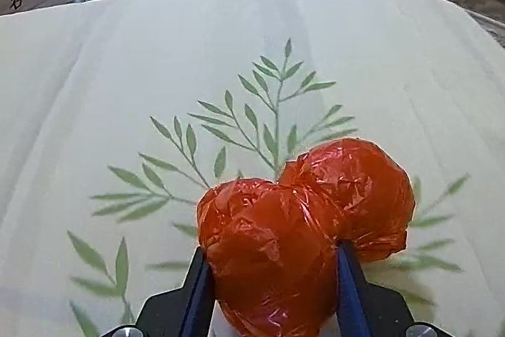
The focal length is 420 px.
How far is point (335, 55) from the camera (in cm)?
26.4
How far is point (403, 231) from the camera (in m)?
0.130
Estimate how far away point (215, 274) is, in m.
0.103
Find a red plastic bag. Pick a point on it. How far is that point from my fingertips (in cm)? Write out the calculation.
Where the fingertips would meet: at (272, 264), depth ≈ 13.1 cm
Red plastic bag: at (351, 172), depth ≈ 12.6 cm
Ahead = object depth - fingertip depth = 12.6 - 13.1 = -0.5 cm
Right of the fingertips ≈ 2.4 cm
Down from the fingertips ≈ -3.0 cm
Straight-line distance = √(ahead² + right² + down²) = √((-0.5)² + 2.4² + (-3.0)²) = 3.9 cm
